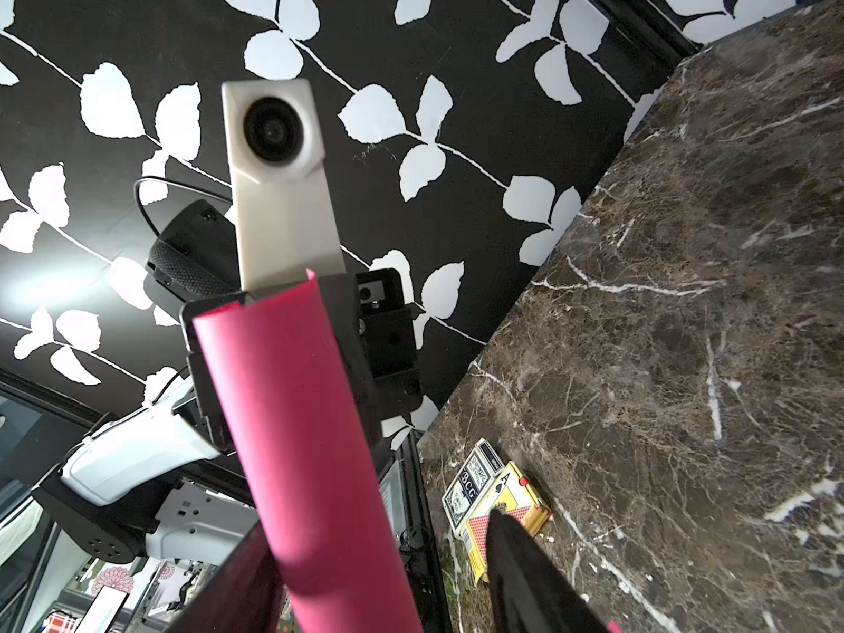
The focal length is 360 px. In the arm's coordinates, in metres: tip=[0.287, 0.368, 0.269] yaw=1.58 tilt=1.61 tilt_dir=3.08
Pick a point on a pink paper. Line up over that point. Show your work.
Pink paper: at (314, 456)
Where the gripper would land: below the picture
Error right in the picture ≈ 0.018 m
Error up in the picture ≈ -0.011 m (measured parallel to the ground, though from here the point appears above the landing spot)
Picture right, in the arm's axes = (cos(yaw), sin(yaw)) = (cos(1.58), sin(1.58)) = (-0.009, 1.000)
Picture up, in the arm's axes = (-sin(yaw), cos(yaw)) = (-1.000, -0.009)
Move = error right × picture right + error up × picture up = 0.018 × (-0.009, 1.000) + (-0.011) × (-1.000, -0.009) = (0.011, 0.018) m
Target = tip + move = (0.287, 0.368) + (0.011, 0.018) = (0.298, 0.386) m
Length of the move = √(0.011² + 0.018²) = 0.021 m
Already lined up (within 0.02 m)? 0.021 ≥ 0.02, so no
